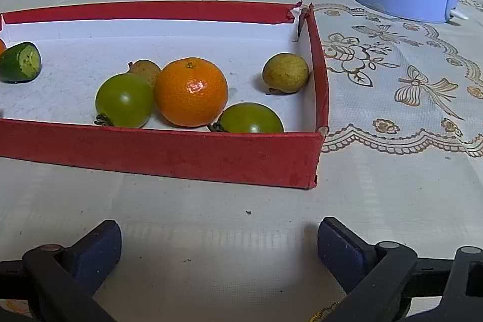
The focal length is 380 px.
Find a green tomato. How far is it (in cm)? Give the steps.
Location: (124, 99)
Edge pixels: (95, 100), (153, 100)
Span in the image = 153 - 95 = 58 px
Physical span ≈ 3.4 cm
Depth = focal length · physical span / span in the image = 380 · 3.4 / 58 = 22.3 cm
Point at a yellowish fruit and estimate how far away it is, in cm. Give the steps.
Location: (286, 71)
Edge pixels: (262, 73), (309, 73)
Span in the image = 309 - 262 = 47 px
Physical span ≈ 3.1 cm
Depth = focal length · physical span / span in the image = 380 · 3.1 / 47 = 25.1 cm
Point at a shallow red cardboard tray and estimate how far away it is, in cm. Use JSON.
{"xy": [274, 159], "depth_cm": 17.3}
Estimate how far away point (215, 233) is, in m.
0.162
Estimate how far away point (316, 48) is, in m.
0.246
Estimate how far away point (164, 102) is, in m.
0.212
